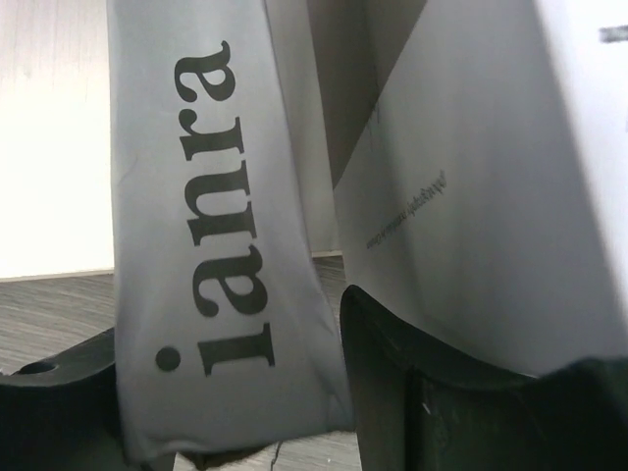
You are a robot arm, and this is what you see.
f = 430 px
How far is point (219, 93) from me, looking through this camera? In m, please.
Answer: 0.094
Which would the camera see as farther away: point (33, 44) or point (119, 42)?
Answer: point (33, 44)
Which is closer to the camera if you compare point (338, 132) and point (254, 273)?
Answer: point (254, 273)
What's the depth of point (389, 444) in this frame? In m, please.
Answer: 0.087
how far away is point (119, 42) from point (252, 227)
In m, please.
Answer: 0.054
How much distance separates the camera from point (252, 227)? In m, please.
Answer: 0.087
